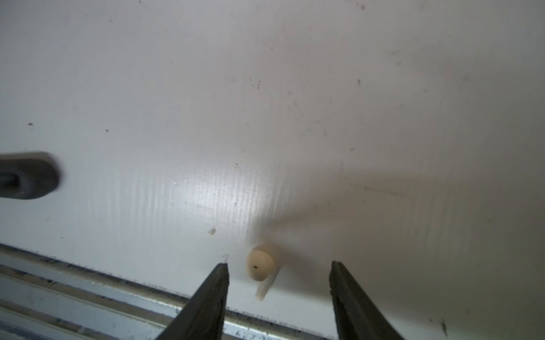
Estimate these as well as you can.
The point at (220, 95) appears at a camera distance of 11.2 cm.
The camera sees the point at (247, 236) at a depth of 12.1 cm.
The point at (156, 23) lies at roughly 11.3 cm from the camera.
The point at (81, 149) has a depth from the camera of 13.0 cm.
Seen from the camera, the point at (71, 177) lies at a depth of 13.5 cm.
